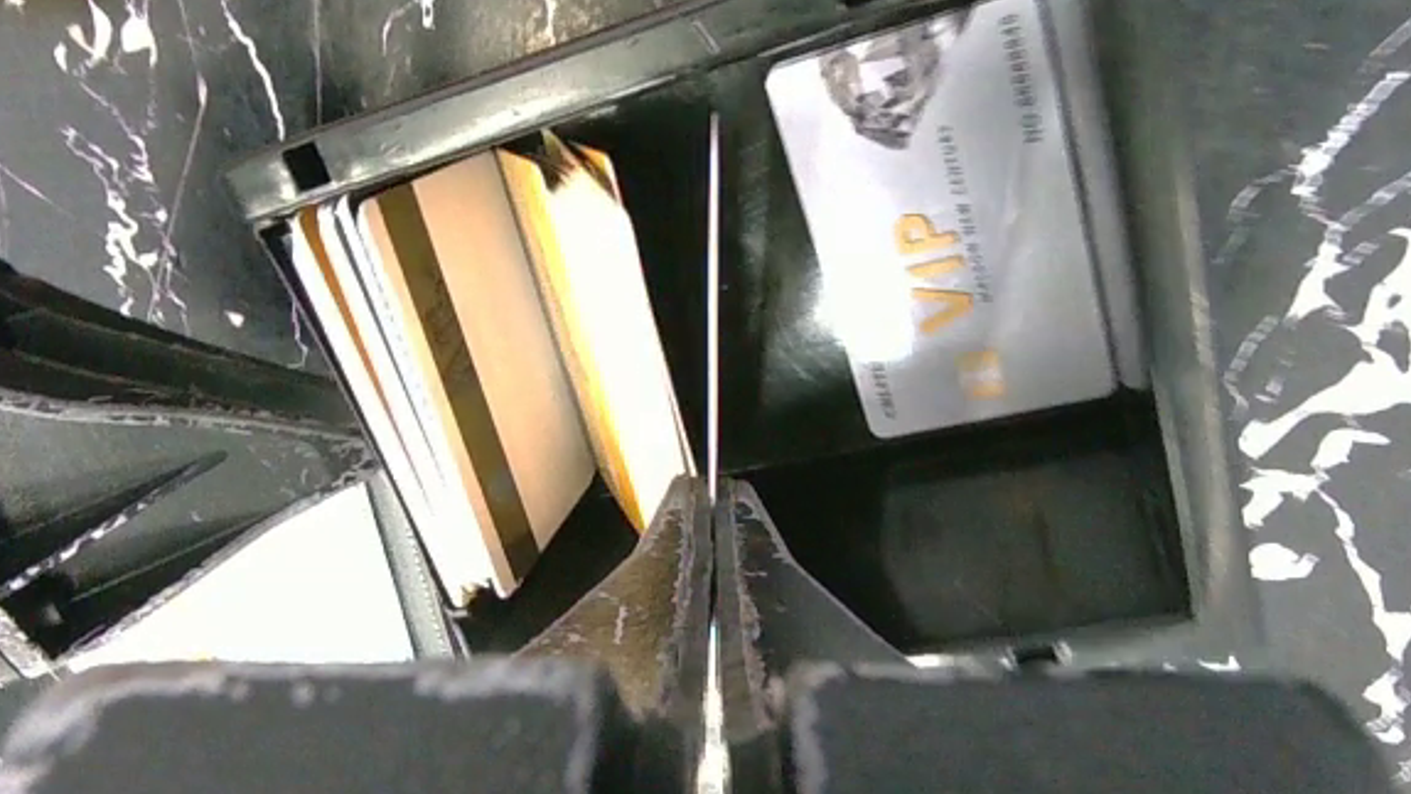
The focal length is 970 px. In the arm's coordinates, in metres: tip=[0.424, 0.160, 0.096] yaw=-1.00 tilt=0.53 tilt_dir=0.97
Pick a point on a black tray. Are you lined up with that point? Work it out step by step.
Black tray: pixel (1171, 274)
Where the gripper would land: (800, 327)
Error right in the picture ≈ 0.061 m
Error up in the picture ≈ 0.038 m
Picture right, in the arm's axes = (cos(yaw), sin(yaw)) = (cos(-1.00), sin(-1.00)) = (0.540, -0.841)
Picture up, in the arm's axes = (-sin(yaw), cos(yaw)) = (0.841, 0.540)
Move = error right * picture right + error up * picture up = 0.061 * (0.540, -0.841) + 0.038 * (0.841, 0.540) = (0.065, -0.031) m
Goal = tip + move = (0.424, 0.160) + (0.065, -0.031) = (0.489, 0.129) m
Distance to move = sqrt(0.065^2 + (-0.031)^2) = 0.072 m
Lined up (within 0.02 m)? 0.072 >= 0.02, so no
